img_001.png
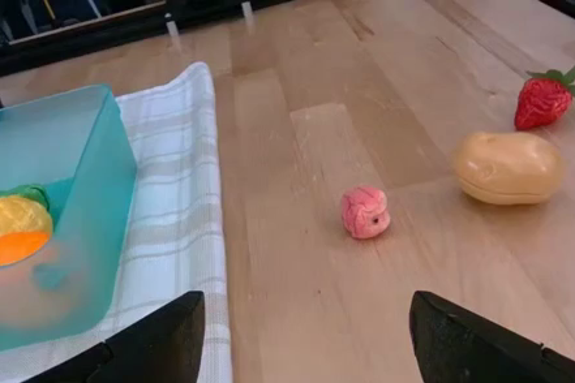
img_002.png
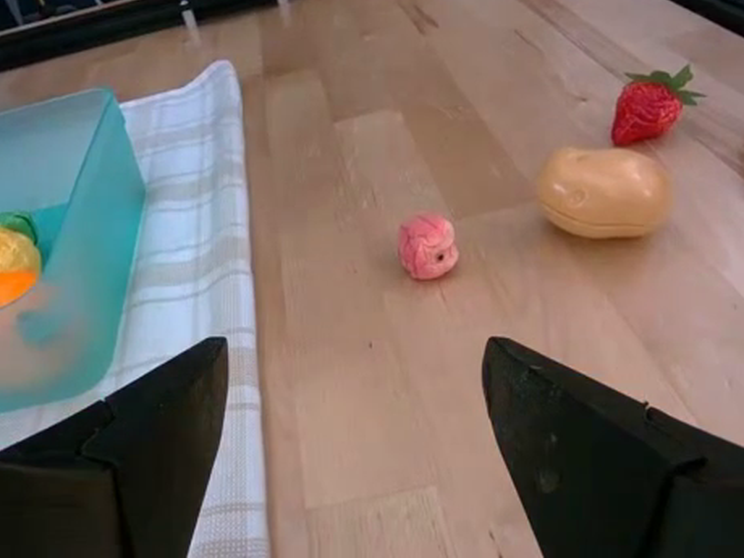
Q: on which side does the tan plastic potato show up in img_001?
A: right
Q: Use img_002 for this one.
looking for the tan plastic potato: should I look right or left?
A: right
